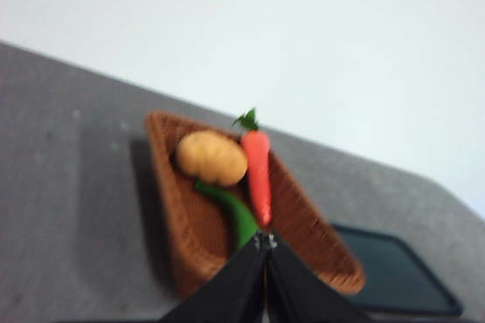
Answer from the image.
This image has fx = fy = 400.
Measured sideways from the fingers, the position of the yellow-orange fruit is 6.7 cm left.
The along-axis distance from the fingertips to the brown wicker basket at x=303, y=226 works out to 28.9 cm.
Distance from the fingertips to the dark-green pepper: 31.4 cm.
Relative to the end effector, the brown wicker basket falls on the right.
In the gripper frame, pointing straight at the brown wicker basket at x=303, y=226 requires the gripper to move down.
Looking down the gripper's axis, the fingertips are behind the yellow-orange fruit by 33.8 cm.
